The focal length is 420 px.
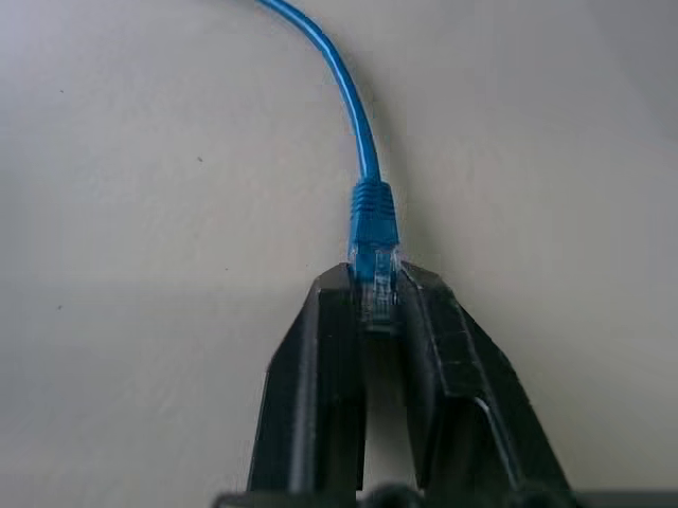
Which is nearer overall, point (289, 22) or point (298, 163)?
point (298, 163)

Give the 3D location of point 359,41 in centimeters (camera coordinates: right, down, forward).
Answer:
(0.7, -7.7, 14.8)

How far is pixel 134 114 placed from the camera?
0.442ft

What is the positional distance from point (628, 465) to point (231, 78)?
0.496 feet

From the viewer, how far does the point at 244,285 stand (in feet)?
0.338

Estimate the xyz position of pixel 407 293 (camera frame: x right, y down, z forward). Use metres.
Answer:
(0.014, 0.008, 0.084)

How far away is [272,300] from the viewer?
0.100m

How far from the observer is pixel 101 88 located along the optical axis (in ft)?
0.466

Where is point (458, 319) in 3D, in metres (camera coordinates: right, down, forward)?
(0.021, 0.011, 0.073)

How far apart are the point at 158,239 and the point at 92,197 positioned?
0.027 metres

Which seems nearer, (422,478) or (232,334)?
(422,478)

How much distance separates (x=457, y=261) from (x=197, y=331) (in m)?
0.064

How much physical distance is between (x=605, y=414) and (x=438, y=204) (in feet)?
0.202

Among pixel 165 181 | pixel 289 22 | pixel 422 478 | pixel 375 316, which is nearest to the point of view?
pixel 422 478

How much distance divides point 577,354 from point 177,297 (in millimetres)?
95

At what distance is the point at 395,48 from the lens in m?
0.146

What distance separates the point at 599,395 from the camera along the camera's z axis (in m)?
0.089

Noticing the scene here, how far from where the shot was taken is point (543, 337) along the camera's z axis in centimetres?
9.4

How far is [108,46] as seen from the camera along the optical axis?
15.4 centimetres

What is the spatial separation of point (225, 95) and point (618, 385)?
13.6 cm

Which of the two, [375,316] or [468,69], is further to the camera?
[468,69]

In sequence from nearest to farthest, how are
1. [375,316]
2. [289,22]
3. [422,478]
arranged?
1. [422,478]
2. [375,316]
3. [289,22]

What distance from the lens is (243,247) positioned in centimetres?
10.8
